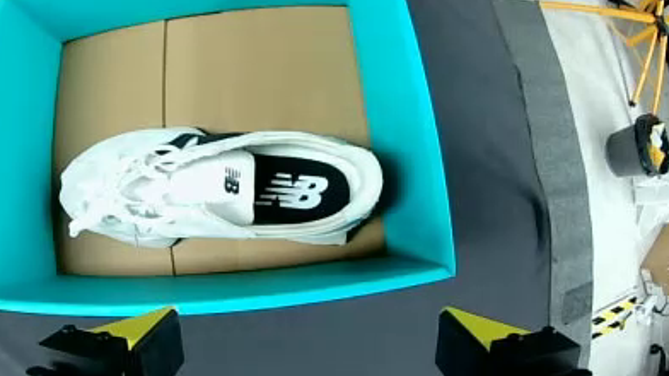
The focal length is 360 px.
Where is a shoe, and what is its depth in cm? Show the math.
Pixel: (145, 188)
Endpoints: (221, 135), (221, 236)
Span in the image = 236 − 135 = 101 px
Real span ≈ 7.3 cm
Depth = focal length × real span ÷ span in the image = 360 × 7.3 ÷ 101 = 26.0 cm
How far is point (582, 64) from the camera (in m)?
1.298
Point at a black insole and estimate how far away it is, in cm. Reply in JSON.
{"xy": [297, 190], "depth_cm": 30.2}
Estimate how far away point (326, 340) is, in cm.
33.8
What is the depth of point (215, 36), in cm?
36.0
